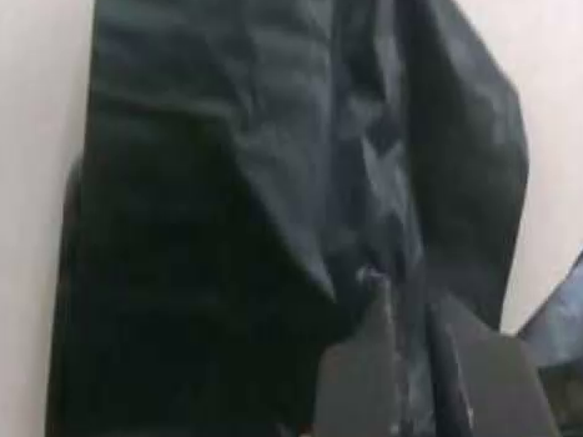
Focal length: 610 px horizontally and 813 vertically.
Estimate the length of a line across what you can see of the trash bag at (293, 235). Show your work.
Real size ≈ 26.4 cm
Edges: (75, 211), (511, 259)
Size in pixels = √((511 - 75)² + (259 - 211)²) = 439 px
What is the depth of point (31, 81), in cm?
33.4
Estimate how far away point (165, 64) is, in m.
0.294
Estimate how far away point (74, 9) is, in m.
0.339
